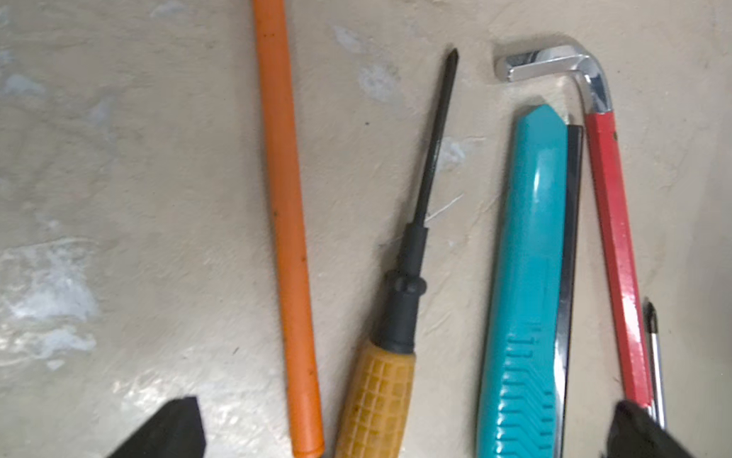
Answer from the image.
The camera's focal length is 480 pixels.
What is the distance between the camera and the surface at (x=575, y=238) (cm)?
Its depth is about 20.0 centimetres.
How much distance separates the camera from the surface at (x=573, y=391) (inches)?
Estimated at 8.6 inches.
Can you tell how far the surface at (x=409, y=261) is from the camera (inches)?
It's 6.9 inches away.
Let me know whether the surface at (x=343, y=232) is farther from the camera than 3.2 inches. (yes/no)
Yes.
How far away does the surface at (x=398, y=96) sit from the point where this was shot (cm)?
Its depth is about 17.7 centimetres.
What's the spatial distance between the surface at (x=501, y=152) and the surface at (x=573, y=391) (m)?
Roughly 0.108 metres.
